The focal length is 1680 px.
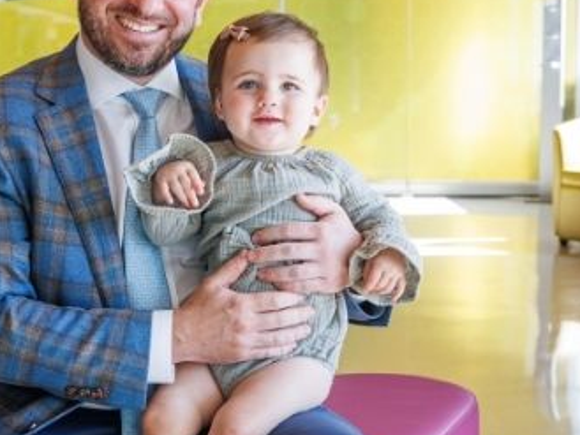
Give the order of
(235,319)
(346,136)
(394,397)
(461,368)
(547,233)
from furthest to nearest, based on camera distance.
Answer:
(346,136) > (547,233) > (461,368) > (394,397) > (235,319)

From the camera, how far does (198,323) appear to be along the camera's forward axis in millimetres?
2226

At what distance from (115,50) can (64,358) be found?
453mm

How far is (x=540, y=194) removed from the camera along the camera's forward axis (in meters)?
12.1

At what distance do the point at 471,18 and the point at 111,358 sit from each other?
10.1m

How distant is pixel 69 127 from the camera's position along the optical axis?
2.32 m

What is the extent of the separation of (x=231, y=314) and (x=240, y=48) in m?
0.36

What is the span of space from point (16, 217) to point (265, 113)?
0.37 metres

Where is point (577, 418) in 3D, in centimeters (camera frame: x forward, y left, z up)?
(487, -82, -58)

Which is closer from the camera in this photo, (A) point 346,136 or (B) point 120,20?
(B) point 120,20

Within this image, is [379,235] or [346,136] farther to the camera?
[346,136]

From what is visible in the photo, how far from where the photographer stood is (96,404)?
7.27 ft

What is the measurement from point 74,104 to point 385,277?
0.49m

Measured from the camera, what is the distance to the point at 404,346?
6.15m

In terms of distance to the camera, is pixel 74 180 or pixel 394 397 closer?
pixel 74 180

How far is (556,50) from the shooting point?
1200cm

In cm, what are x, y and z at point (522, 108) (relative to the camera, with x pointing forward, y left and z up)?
(1206, -162, 76)

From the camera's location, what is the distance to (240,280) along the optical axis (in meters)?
2.29

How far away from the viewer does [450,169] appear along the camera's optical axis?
12.1 meters

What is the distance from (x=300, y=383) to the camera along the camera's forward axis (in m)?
2.24

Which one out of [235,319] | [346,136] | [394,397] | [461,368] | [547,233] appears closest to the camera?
[235,319]

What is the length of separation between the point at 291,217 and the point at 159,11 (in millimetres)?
338

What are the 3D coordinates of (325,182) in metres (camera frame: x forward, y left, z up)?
(2.35, -0.05, 0.05)
